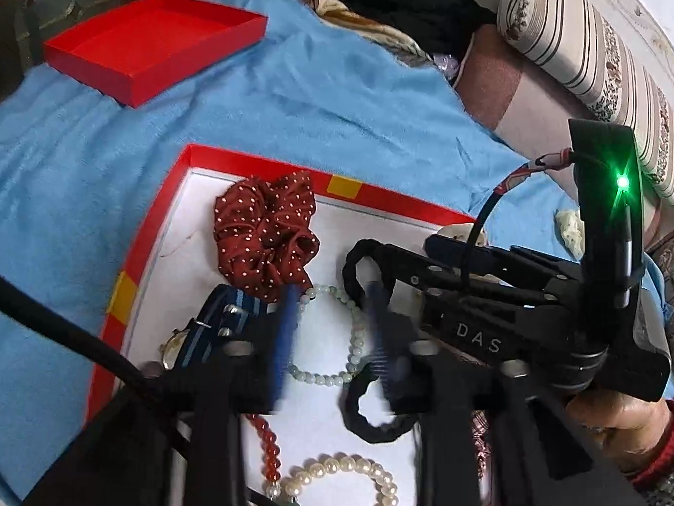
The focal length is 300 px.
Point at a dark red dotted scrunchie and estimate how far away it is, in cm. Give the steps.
Location: (265, 241)
Endpoints: (217, 245), (312, 233)
Size in the image = sqrt((312 - 217)**2 + (245 - 233)**2) = 96 px
Physical size ~ 5.6 cm
Depth = focal length * physical size / size in the image = 300 * 5.6 / 96 = 17.5 cm
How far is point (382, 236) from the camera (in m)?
0.239
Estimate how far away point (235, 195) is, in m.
0.180
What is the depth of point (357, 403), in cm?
14.9
